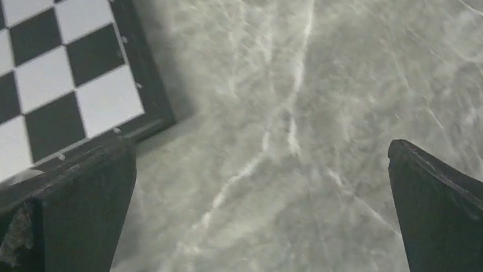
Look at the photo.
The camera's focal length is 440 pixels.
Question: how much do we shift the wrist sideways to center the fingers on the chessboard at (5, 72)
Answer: That's 17.0 cm to the left.

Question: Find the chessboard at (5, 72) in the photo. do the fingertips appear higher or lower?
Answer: In the photo, the fingertips appear lower than the chessboard at (5, 72).

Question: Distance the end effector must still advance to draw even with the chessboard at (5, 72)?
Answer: About 10.8 cm, forward only.

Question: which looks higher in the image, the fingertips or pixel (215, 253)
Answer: In the image, the fingertips appear higher than pixel (215, 253).

